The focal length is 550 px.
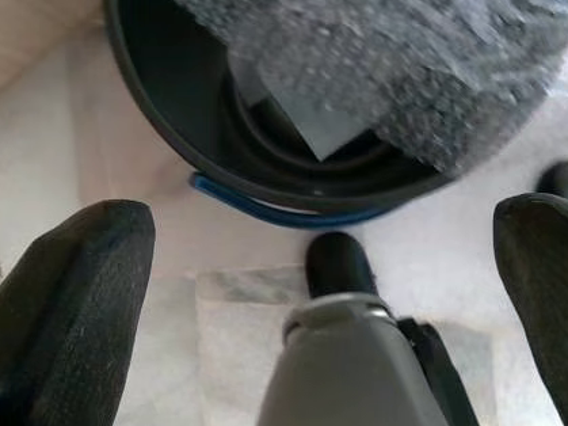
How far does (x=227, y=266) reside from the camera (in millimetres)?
619

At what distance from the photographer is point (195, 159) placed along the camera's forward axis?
0.309 metres

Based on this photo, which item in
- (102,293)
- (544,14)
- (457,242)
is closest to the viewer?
(102,293)

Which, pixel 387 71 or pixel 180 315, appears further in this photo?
pixel 180 315

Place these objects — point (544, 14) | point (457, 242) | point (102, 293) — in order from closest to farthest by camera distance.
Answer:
point (102, 293) < point (544, 14) < point (457, 242)

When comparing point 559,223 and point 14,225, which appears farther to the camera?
point 14,225

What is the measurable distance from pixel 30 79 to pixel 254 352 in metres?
0.398

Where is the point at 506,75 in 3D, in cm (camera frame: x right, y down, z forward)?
(11.4, -7.0, 27.6)

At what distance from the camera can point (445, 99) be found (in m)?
0.287

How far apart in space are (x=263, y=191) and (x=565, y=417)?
0.251 meters

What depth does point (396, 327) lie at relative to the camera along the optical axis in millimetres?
325

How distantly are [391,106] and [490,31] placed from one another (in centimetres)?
6.3

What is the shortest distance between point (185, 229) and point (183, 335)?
0.393 feet

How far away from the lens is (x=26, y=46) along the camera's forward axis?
54.7 centimetres

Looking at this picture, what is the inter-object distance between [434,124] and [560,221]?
0.224 m

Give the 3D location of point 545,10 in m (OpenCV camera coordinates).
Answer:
(0.132, -0.102, 0.269)

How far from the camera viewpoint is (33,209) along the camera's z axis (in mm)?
631

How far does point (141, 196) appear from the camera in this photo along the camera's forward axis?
24.43 inches

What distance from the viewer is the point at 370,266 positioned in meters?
0.606

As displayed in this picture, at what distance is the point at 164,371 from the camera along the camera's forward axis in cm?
63.6

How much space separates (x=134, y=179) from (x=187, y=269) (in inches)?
4.58

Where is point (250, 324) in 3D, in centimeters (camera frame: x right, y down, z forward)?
(-3.7, 12.4, 62.5)
